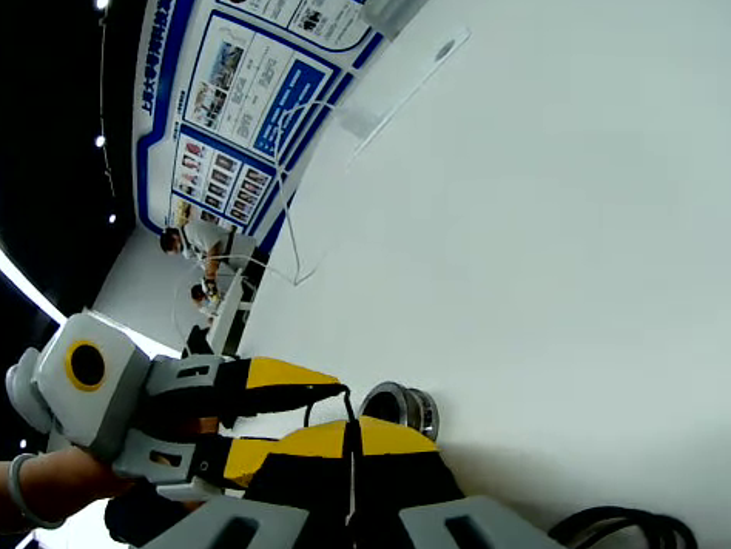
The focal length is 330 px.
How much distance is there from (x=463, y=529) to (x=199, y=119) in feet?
9.983

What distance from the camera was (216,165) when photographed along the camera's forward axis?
9.183 ft

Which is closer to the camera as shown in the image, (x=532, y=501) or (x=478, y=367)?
(x=532, y=501)

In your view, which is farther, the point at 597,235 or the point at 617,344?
the point at 597,235

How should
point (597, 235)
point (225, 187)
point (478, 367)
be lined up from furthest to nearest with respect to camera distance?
1. point (225, 187)
2. point (478, 367)
3. point (597, 235)

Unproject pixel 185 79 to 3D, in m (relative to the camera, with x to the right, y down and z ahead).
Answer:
(-1.433, -1.567, 1.983)

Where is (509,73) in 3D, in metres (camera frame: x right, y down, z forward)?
(0.111, -0.150, 0.194)

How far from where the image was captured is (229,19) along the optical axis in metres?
1.560

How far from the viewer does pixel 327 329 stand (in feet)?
0.964

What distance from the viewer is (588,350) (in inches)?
3.45

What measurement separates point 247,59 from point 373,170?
86.83 inches

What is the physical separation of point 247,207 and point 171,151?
1.028 metres

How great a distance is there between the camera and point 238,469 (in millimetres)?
111

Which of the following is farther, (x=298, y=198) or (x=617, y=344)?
(x=298, y=198)

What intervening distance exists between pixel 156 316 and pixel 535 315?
4.477 metres

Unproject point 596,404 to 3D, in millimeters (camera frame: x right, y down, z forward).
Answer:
(72, 41, 77)

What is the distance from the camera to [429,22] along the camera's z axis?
1.687 feet

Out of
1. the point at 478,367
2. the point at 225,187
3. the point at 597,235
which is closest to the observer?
the point at 597,235

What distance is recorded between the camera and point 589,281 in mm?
97

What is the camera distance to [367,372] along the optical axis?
7.99 inches

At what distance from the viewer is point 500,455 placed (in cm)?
9.8

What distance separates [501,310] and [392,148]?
277 mm

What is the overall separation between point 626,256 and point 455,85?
0.846 ft
